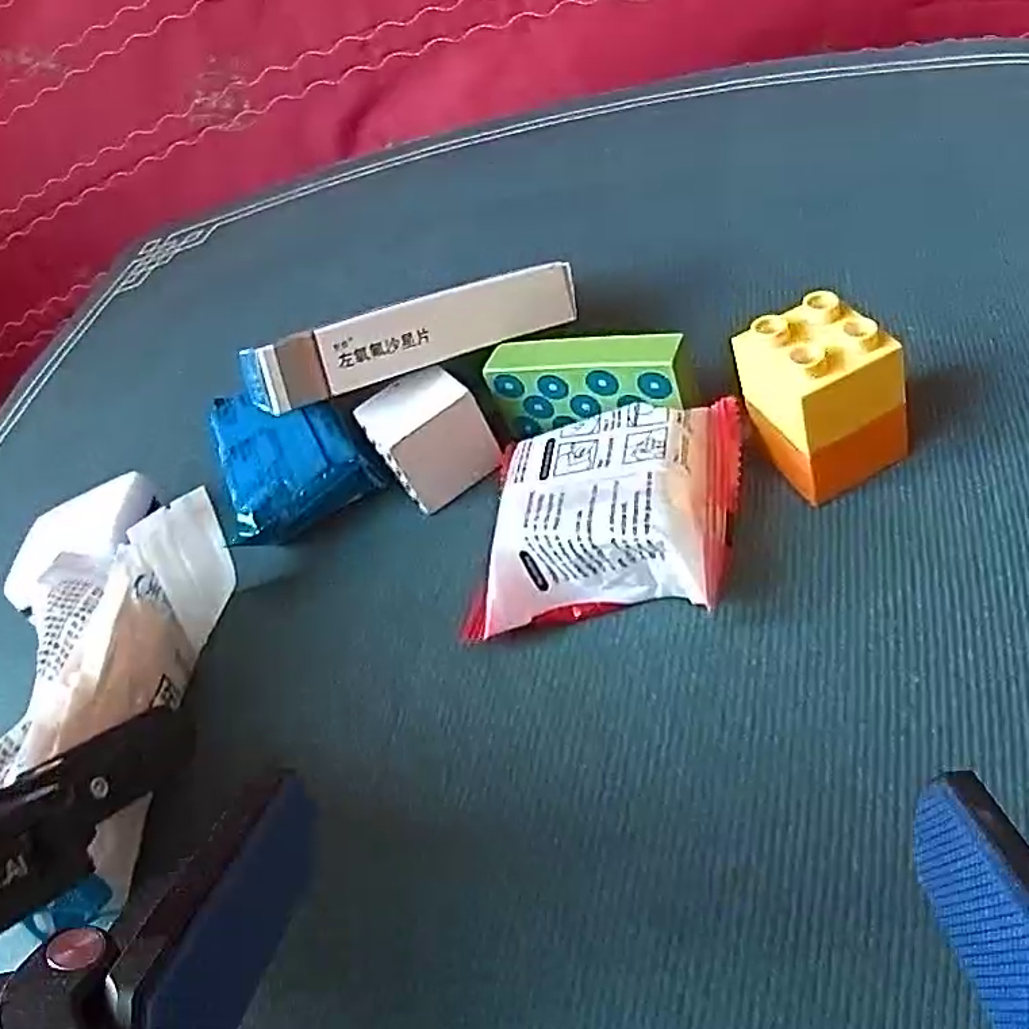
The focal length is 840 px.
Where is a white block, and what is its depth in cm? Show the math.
Pixel: (425, 426)
Edge pixels: (395, 381), (468, 488)
Apparent span = √((468 - 395)² + (488 - 381)²) = 130 px
Physical span ≈ 4.0 cm
Distance = focal length · physical span / apparent span = 840 · 4.0 / 130 = 25.8 cm
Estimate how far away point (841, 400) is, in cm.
19.3
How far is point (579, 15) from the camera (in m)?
0.480
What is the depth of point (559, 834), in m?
0.173
